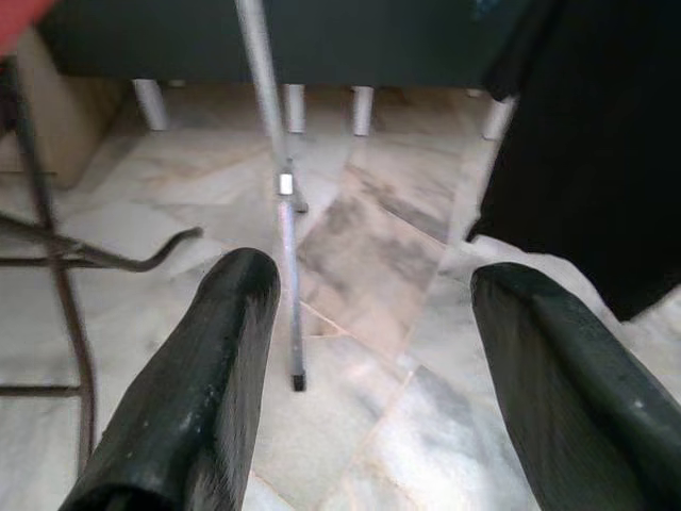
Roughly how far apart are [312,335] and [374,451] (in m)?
0.240

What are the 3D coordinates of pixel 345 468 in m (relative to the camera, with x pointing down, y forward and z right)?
(0.344, 0.709, -0.002)

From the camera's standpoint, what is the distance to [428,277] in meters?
0.953

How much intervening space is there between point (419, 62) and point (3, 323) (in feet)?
3.342

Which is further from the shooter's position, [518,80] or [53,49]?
[53,49]

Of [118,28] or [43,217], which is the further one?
[118,28]

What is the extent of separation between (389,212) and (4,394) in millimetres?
805

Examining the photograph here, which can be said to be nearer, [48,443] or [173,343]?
[173,343]

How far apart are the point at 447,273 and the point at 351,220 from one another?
25.5cm

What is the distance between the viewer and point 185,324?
0.072 meters

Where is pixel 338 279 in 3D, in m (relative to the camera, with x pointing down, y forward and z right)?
(0.046, 0.935, -0.015)

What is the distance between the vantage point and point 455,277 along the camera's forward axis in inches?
37.72

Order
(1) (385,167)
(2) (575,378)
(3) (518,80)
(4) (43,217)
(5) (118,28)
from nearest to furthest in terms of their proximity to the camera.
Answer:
(2) (575,378), (4) (43,217), (3) (518,80), (5) (118,28), (1) (385,167)

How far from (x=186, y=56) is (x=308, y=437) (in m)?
0.825

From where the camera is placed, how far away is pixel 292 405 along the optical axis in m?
0.768

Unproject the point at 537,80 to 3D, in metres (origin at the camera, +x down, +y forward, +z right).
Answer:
(-0.260, 0.631, 0.280)

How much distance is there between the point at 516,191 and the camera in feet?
2.613

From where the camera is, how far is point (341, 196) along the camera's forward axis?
3.572 feet

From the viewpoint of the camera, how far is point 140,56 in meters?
0.943

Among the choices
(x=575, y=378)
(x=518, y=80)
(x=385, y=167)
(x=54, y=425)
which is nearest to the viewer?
(x=575, y=378)

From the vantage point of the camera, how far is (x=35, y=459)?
2.327ft

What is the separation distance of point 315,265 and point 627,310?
623mm

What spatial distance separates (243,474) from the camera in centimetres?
7.6
